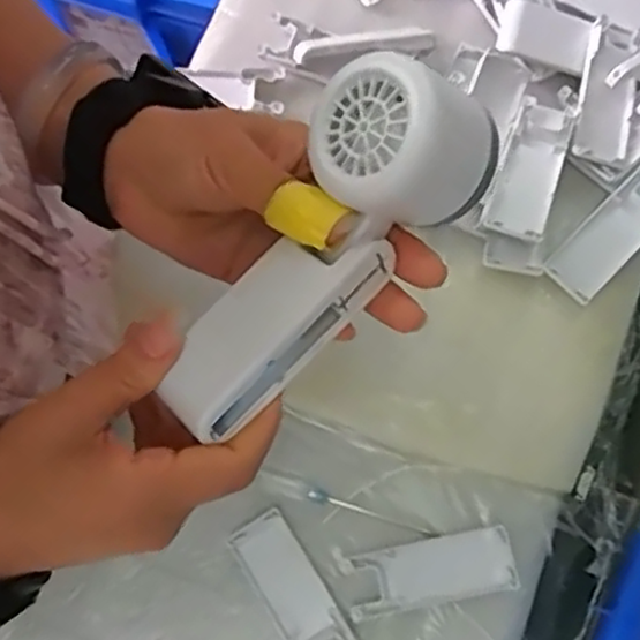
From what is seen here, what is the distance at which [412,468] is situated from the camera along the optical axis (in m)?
0.505

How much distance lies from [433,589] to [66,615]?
0.234 m

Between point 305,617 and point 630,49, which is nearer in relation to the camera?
point 305,617

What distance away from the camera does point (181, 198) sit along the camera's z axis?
0.317 m

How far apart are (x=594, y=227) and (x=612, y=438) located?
0.468ft

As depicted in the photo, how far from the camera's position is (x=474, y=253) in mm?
528

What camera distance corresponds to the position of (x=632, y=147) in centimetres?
54.1

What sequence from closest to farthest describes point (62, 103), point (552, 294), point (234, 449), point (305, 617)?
1. point (234, 449)
2. point (62, 103)
3. point (305, 617)
4. point (552, 294)

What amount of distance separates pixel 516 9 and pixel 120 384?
16.26 inches

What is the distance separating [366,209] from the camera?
0.965ft

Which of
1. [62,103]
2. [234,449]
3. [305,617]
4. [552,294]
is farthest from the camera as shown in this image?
[552,294]

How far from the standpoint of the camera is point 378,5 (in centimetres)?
57.8

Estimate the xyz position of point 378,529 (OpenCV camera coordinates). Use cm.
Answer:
(3.8, 13.5, 49.7)

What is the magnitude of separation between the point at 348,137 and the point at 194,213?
8.2cm

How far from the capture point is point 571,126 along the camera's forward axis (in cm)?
53.0

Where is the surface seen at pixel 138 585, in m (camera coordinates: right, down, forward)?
(-0.117, 0.171, 0.495)

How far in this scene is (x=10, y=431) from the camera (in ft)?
0.952

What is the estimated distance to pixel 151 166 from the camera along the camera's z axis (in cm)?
31.1

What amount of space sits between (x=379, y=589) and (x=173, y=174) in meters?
0.303

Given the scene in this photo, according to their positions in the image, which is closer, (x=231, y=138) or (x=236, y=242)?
(x=231, y=138)

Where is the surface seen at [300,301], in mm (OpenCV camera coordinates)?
(-8, -7, 296)

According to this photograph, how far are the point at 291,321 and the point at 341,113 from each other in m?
0.080
